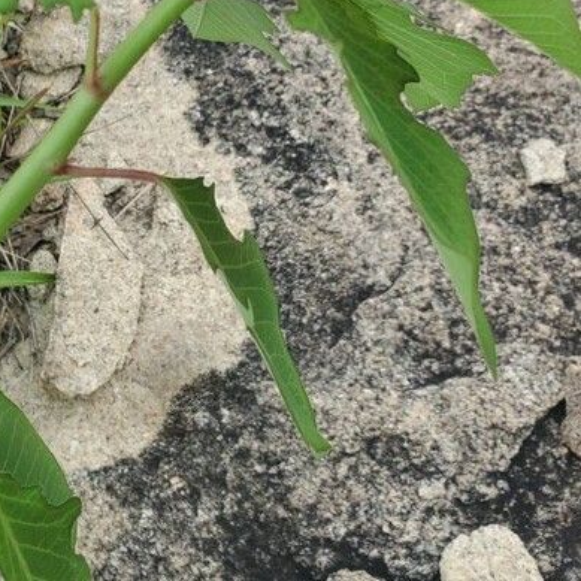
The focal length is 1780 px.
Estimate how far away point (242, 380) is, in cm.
78.2
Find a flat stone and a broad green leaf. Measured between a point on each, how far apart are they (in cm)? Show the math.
Flat stone: at (91, 297), depth ~ 81.6 cm
Broad green leaf: at (404, 138), depth ~ 51.3 cm
Gap across the image ~ 12.2 cm
Depth gap = 81.6 - 51.3 = 30.3 cm
Distance = sqrt(gap across the image**2 + depth gap**2) = sqrt(12.2**2 + 30.3**2) = 32.7 cm
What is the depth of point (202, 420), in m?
0.77
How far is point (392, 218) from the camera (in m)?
0.82
